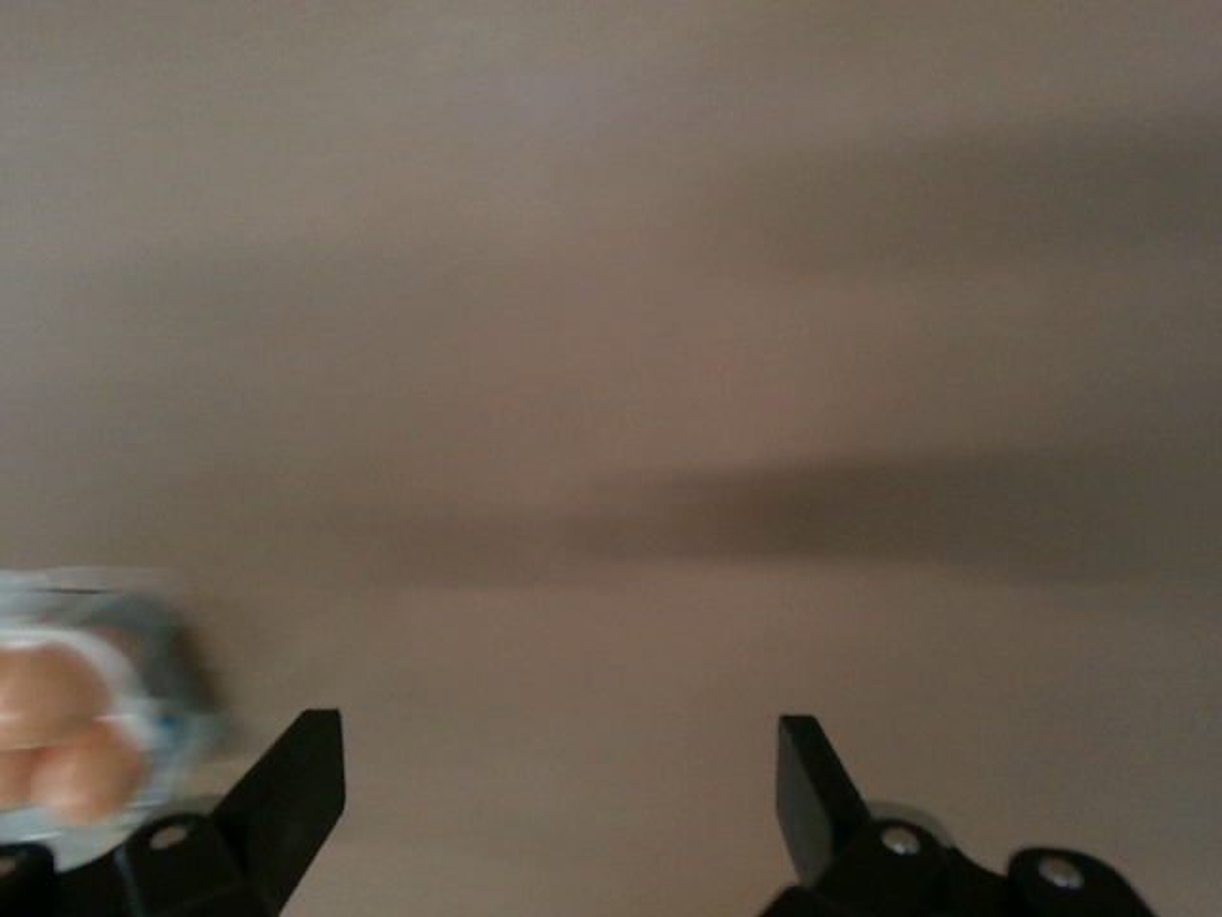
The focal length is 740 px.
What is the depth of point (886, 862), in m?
0.100
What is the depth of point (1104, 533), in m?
0.220
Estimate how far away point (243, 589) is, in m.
0.305
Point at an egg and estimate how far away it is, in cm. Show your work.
Location: (86, 774)
Opposite edges: (56, 745), (119, 809)
Span in the image = sqrt((119 - 56)^2 + (809 - 745)^2) = 90 px
Real span: about 3.9 cm
Distance from the camera = focal length * real span / span in the image = 740 * 3.9 / 90 = 32.1 cm
